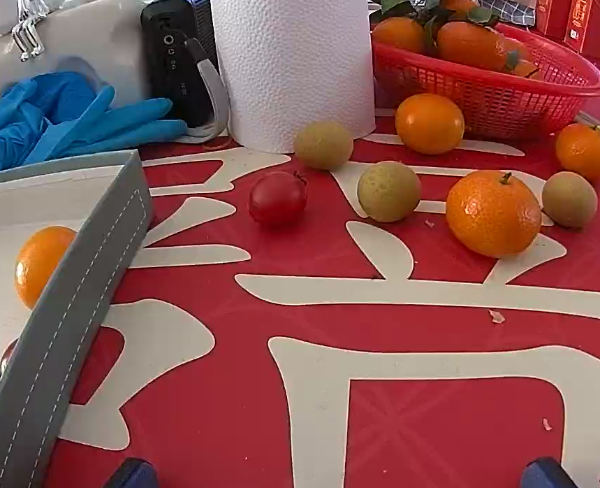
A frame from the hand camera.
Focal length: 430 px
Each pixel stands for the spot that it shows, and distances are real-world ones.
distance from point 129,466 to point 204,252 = 10.1 centimeters
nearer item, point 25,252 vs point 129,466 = point 129,466
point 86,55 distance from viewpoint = 23.4 centimeters
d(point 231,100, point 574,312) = 20.7 centimeters
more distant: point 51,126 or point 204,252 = point 51,126
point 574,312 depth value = 14.4 centimeters
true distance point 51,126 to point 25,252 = 12.1 centimeters
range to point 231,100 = 24.0 centimeters
